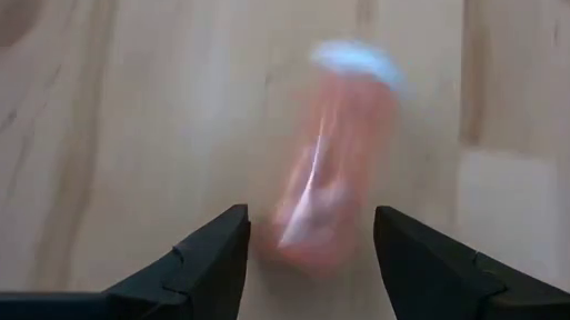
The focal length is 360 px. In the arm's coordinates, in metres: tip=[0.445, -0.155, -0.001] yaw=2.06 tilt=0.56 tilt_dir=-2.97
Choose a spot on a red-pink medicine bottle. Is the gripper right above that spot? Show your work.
Red-pink medicine bottle: pixel (323, 169)
Where the gripper would land: (311, 223)
Error right in the picture ≈ 0.004 m
Error up in the picture ≈ 0.018 m
Picture right, in the arm's axes = (cos(yaw), sin(yaw)) = (cos(2.06), sin(2.06)) = (-0.470, 0.883)
Picture up, in the arm's axes = (-sin(yaw), cos(yaw)) = (-0.883, -0.470)
Move = error right × picture right + error up × picture up = 0.004 × (-0.470, 0.883) + 0.018 × (-0.883, -0.470) = (-0.018, -0.005) m
Target = tip + move = (0.445, -0.155) + (-0.018, -0.005) = (0.427, -0.160) m
Length of the move = √((-0.018)² + (-0.005)²) = 0.019 m
Lined up (within 0.02 m)? 0.019 < 0.02, so yes
